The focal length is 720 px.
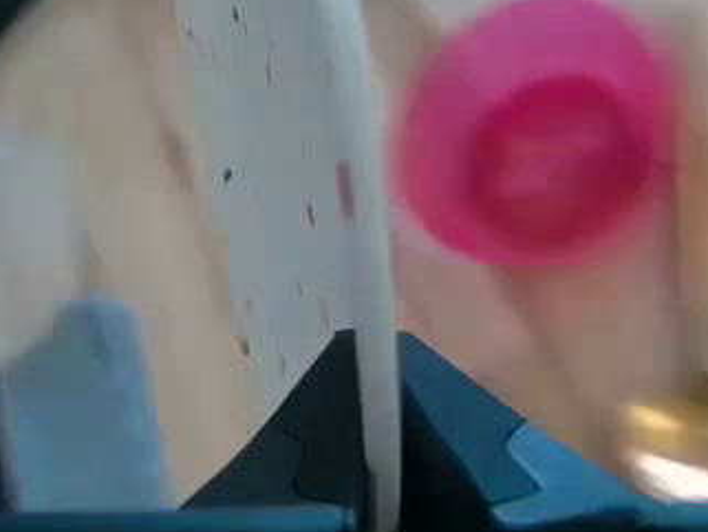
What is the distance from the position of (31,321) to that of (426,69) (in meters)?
0.335

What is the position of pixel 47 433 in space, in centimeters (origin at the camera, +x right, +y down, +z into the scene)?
(-19.9, 10.8, 45.2)

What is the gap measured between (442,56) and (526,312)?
14.0cm

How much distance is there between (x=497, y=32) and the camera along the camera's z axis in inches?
14.07

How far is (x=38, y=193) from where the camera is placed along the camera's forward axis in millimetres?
546

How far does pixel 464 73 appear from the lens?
0.364 metres

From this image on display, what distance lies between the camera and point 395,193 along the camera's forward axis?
1.204ft

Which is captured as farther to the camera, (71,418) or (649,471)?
(71,418)

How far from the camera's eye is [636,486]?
28.3 cm

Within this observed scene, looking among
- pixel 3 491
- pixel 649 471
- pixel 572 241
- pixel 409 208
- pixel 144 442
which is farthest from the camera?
pixel 3 491

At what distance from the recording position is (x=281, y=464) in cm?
6.6

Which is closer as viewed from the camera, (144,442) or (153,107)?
(144,442)

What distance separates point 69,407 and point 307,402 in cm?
41.5

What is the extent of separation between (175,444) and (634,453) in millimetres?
248

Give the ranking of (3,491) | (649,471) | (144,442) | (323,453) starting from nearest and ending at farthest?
(323,453) → (649,471) → (144,442) → (3,491)

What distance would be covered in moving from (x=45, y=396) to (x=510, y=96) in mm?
346

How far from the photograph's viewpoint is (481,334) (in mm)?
329

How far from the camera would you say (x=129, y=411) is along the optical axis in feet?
1.390

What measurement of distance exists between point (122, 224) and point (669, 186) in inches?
13.42

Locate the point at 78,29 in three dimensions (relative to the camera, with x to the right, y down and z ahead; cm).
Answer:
(-22.9, -19.5, 57.0)

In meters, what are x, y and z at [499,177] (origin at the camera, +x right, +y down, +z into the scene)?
(0.068, -0.042, 0.342)

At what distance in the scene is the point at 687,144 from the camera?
0.302 m

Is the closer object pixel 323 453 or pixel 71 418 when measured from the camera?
pixel 323 453
